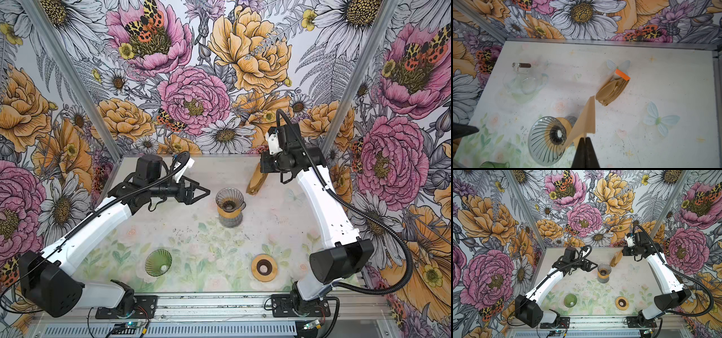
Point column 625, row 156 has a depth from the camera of 34 centimetres.
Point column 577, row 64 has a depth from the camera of 48 centimetres.
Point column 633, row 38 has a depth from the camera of 45 centimetres.
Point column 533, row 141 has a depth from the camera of 26 centimetres.
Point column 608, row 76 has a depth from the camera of 43 centimetres.
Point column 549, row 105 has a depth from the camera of 46 centimetres.
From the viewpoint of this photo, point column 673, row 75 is 37 centimetres away.
